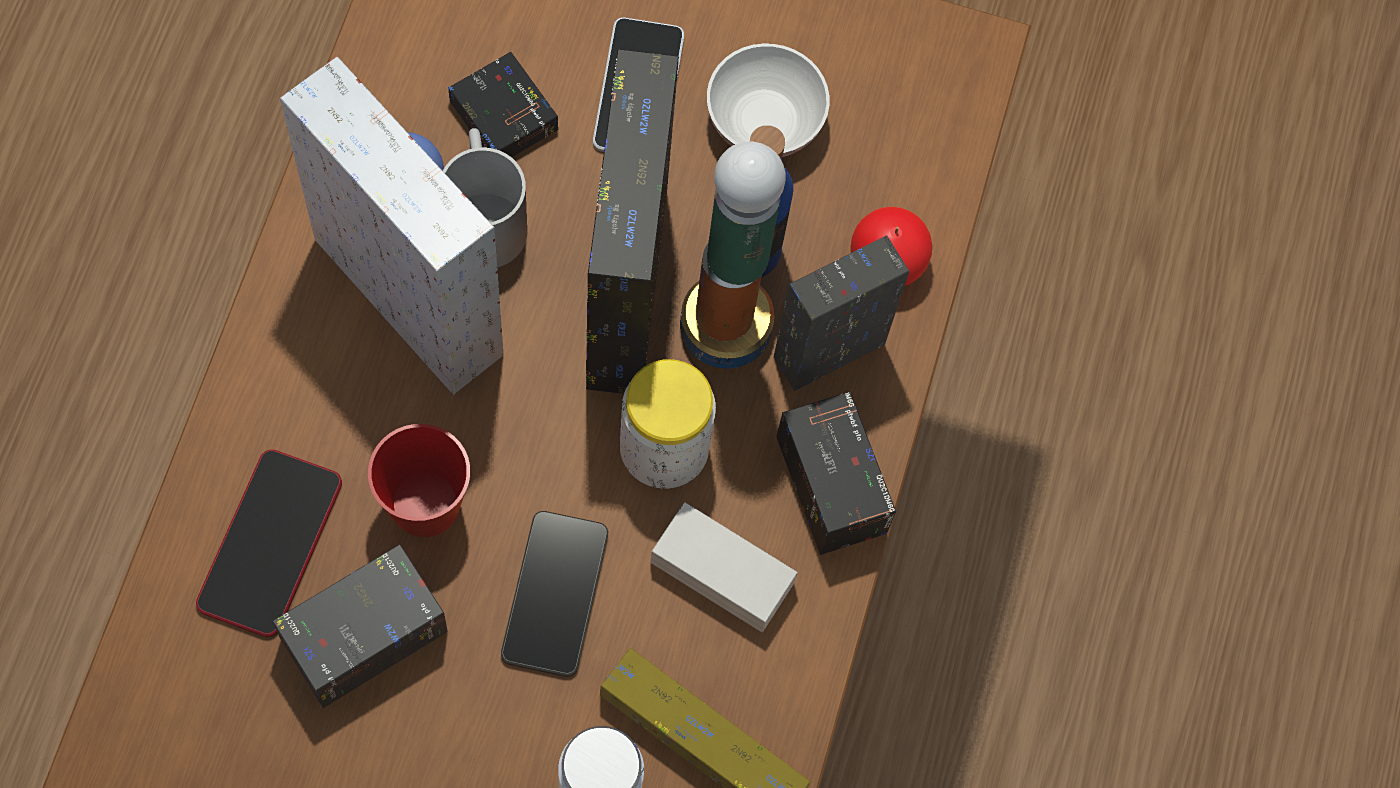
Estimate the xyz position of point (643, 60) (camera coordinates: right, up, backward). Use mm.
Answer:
(-47, 278, -2031)

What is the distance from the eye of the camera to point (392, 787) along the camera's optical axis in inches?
82.15

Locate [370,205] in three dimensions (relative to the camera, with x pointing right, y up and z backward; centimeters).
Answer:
(-26.7, 15.3, -197.5)

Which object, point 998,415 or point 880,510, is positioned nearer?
point 880,510

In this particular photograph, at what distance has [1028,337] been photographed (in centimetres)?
317.8

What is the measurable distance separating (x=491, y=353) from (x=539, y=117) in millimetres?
239

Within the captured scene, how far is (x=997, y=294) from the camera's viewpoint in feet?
10.49

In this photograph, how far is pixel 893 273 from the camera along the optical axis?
2081 millimetres

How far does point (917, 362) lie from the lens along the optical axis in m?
2.24

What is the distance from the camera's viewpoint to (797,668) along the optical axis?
7.020ft

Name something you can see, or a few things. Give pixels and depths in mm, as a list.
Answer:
- phone [269,542]: 2147 mm

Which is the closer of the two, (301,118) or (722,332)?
(301,118)

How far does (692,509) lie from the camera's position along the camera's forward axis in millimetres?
2146

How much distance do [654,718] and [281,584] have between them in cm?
35.0

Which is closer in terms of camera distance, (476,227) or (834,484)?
(476,227)

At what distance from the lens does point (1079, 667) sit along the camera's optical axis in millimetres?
3030

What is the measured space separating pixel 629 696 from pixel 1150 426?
1258 mm

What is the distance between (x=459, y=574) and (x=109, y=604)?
992mm
